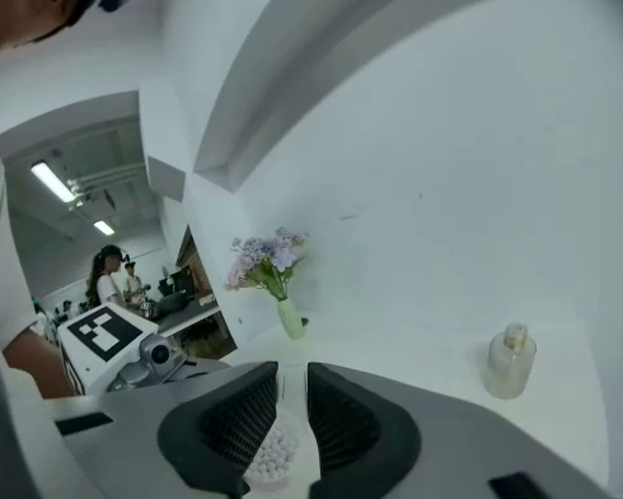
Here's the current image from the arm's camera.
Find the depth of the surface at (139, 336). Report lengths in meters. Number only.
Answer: 0.12
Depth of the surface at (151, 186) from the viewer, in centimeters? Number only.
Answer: 90
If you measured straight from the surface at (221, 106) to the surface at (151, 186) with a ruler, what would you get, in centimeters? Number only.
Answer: 80
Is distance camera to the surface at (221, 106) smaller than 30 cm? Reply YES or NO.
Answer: NO
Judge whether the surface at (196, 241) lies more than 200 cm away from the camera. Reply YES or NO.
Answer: NO
